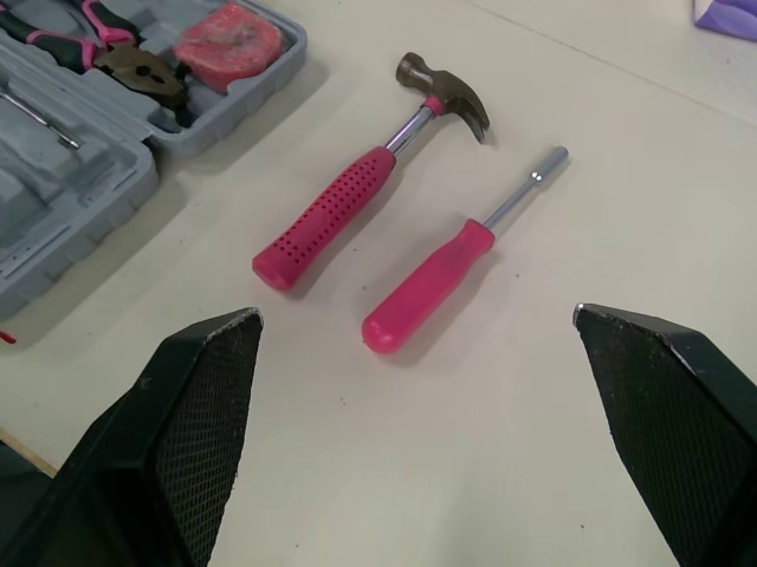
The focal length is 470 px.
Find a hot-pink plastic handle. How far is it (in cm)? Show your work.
Location: (285, 260)
Opposite edges: (313, 202), (341, 230)
Size in the image = sqrt((341 - 313)^2 + (230 - 202)^2) = 40 px
Real size: about 1.9 cm
Depth = focal length * real size / size in the image = 470 * 1.9 / 40 = 22.3 cm
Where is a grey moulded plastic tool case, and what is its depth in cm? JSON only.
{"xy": [64, 195], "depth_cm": 23.0}
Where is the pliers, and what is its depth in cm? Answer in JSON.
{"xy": [135, 67], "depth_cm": 26.5}
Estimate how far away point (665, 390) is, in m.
0.072
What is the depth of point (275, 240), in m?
0.222
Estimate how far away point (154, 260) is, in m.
0.224
